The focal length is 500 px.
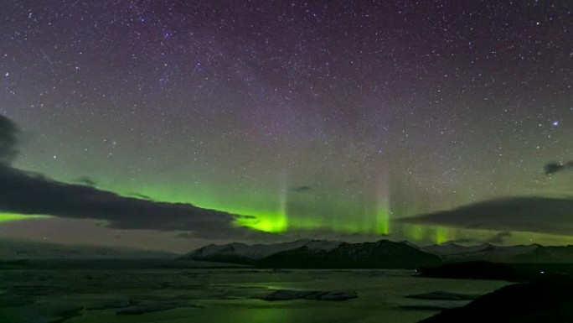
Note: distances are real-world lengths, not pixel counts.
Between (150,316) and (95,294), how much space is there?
821 inches

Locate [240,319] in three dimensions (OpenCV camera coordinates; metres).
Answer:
(-2.71, 9.36, 29.48)

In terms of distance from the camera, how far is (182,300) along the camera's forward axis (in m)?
40.4

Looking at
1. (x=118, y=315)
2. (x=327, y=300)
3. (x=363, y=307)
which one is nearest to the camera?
(x=118, y=315)

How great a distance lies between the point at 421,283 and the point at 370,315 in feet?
168

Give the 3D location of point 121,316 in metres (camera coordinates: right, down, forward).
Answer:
(-9.84, 9.27, 29.66)

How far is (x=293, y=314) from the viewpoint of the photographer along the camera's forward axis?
32.4 m

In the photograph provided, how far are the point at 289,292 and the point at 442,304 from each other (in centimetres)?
1591

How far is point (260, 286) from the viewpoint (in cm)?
6975

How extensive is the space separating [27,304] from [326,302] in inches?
893

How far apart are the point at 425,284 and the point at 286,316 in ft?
164

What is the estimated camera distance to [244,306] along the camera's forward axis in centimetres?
3750

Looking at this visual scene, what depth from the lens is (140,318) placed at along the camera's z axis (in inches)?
1140

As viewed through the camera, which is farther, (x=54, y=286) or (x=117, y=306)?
(x=54, y=286)

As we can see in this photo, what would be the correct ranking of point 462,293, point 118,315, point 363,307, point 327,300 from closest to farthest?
point 118,315 < point 363,307 < point 327,300 < point 462,293

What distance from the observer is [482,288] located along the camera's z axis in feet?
208

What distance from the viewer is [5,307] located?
33.3 m

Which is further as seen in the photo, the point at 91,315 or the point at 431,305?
the point at 431,305

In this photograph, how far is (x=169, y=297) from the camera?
44.6m

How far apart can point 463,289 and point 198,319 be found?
143 feet

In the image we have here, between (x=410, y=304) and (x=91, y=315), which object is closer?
(x=91, y=315)

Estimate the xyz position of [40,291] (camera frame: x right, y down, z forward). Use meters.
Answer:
(-24.56, 12.97, 49.53)

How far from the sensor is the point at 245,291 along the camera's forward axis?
5697cm
